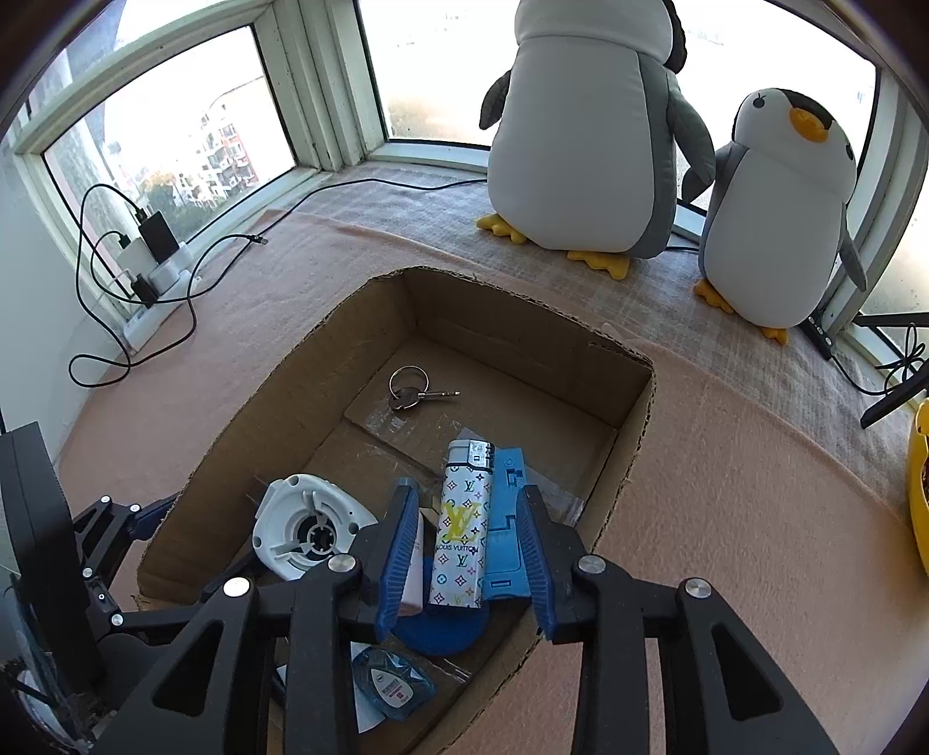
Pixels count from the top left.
The cardboard box seen at x=543, y=384 is the goal: which vertical direction on screen gets the patterned lighter there? Return JSON.
Answer:
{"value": "up"}
Is the patterned lighter narrow enough to grasp if the fingers open to 1 centimetre? Return JSON.
Answer:
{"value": false}
Imagine the robot picked up the patterned lighter and placed it at the cardboard box seen at x=543, y=384. Would it have moved the object closer to the camera or farther from the camera? Return JSON.
Answer:
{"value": "farther"}
